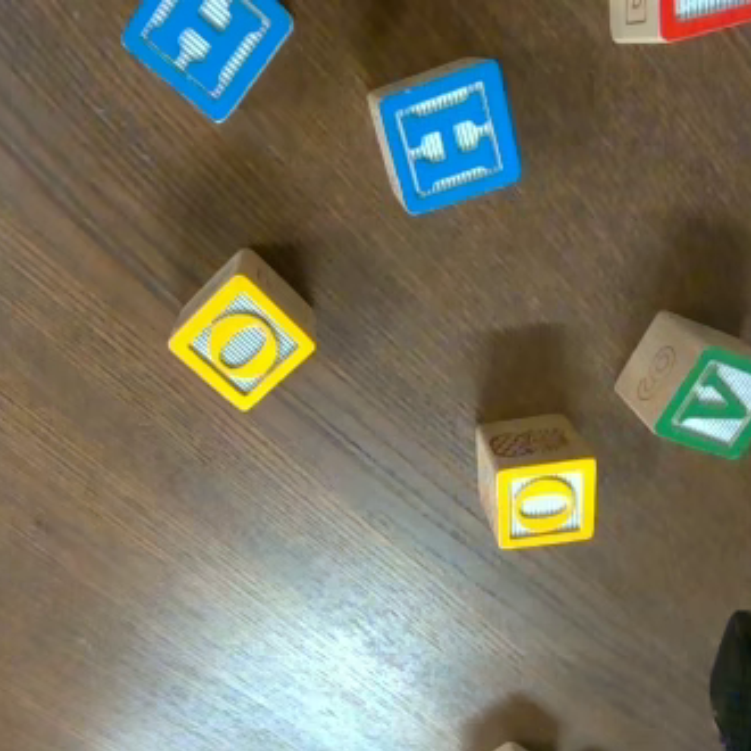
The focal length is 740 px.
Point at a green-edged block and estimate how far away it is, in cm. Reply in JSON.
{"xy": [736, 388], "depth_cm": 21.1}
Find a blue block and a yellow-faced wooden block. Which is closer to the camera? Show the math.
Blue block: at (442, 112), depth ≈ 18.0 cm
Yellow-faced wooden block: at (533, 454), depth ≈ 22.9 cm
Depths: 18.0 < 22.9
Answer: blue block
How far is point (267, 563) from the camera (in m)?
0.276
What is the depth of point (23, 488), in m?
0.262
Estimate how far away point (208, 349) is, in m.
0.207
